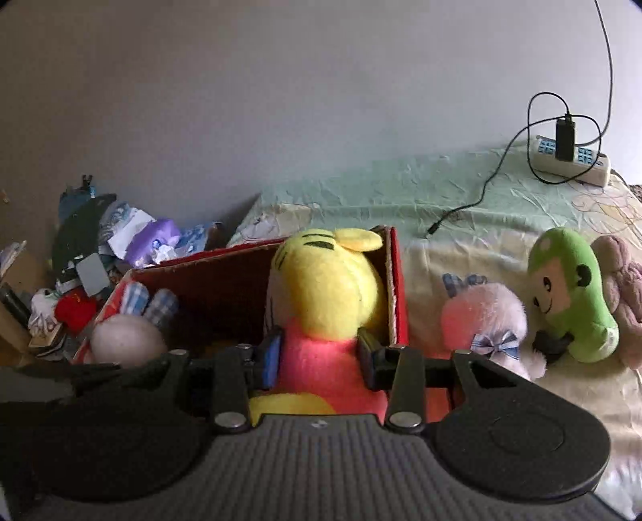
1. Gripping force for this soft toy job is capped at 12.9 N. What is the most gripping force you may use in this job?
I may use at most 12.9 N of gripping force.
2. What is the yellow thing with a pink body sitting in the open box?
It is a plush toy.
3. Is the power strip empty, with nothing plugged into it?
No, a black plug is in it.
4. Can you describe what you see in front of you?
A black gripper faces an open red box holding a yellow and pink plush toy, with more soft toys and a power strip on a patterned sheet to the right and a pile of clutter to the left.
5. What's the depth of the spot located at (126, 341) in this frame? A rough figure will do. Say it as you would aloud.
twenty-two centimetres
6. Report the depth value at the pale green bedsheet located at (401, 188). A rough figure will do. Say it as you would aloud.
fifty-one centimetres
